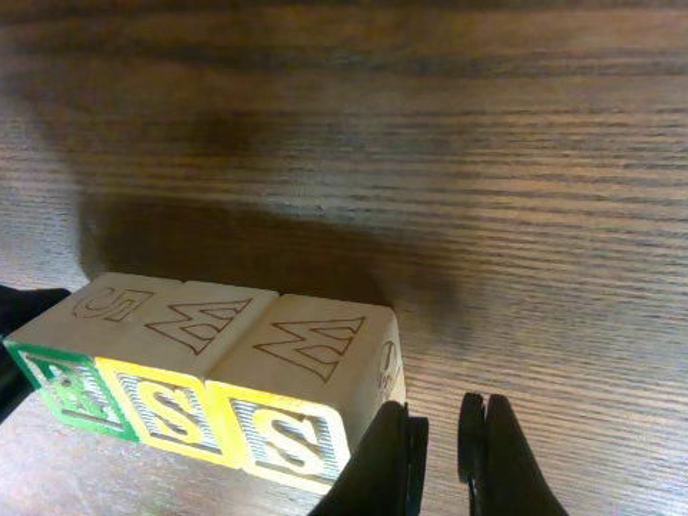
Input: What 3D move, in the hand's own frame, puts the fingertips on the green-bordered cube @ (62, 373) (millimeters)? Answer in a sentence.
Output: In the end effector's own frame, reaching the green-bordered cube @ (62, 373) takes a move of 82 mm to the left, 1 mm up and 15 mm forward.
